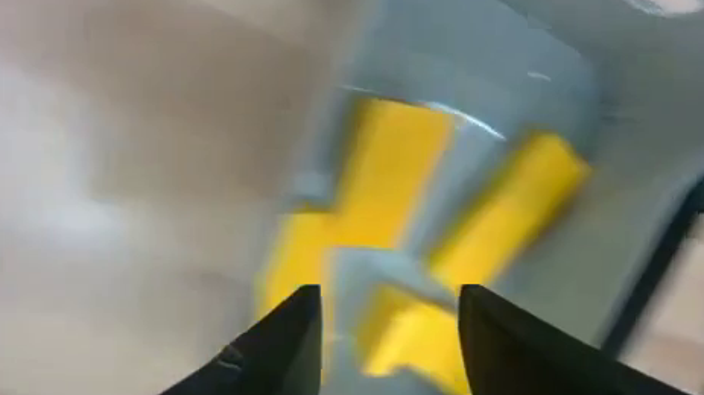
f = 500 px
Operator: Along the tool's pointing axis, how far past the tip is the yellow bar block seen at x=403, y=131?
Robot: It's 9.0 centimetres.
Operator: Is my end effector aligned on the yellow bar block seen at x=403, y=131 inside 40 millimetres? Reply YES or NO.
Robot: YES.
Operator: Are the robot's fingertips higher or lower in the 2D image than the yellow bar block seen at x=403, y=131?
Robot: In the 2D image, the robot's fingertips appear lower than the yellow bar block seen at x=403, y=131.
